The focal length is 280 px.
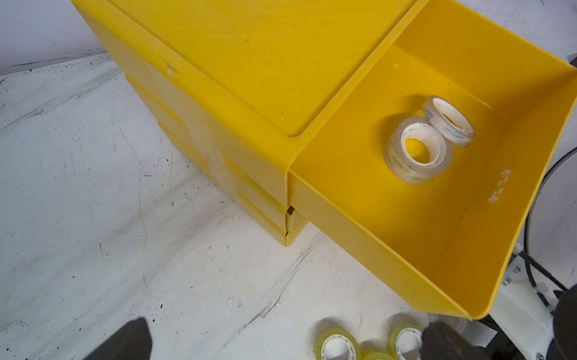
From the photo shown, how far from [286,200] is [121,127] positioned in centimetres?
34.4

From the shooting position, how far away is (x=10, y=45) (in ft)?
1.425

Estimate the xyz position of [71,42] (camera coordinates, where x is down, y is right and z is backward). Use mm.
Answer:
(-209, -352, -458)

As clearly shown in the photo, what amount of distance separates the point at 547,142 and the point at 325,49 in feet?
0.491

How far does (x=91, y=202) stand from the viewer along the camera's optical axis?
377mm

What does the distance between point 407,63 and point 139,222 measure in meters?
0.355

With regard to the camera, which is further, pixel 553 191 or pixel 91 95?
pixel 91 95

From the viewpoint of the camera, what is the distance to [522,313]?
22.2cm

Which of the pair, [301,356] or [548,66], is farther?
[301,356]

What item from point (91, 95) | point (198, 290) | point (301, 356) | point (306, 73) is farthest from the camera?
point (91, 95)

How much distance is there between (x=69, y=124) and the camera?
0.421m

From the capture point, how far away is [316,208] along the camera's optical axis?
0.572 ft

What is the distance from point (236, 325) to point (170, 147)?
0.241 meters

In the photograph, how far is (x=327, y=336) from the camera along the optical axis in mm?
305

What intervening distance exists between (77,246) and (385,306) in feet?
1.250

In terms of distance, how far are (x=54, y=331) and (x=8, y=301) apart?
0.071 meters

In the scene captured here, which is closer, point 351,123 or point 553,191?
point 351,123

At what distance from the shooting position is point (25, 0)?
1.276ft

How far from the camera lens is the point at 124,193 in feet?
1.253

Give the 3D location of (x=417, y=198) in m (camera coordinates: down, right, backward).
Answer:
(0.013, 0.100, -0.219)

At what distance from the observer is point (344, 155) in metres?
0.227

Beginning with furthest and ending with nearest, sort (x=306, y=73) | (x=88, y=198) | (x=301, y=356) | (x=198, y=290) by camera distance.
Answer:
(x=88, y=198) > (x=198, y=290) > (x=301, y=356) > (x=306, y=73)

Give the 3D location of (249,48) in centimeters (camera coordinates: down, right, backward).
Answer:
(-8.0, -2.5, -18.2)
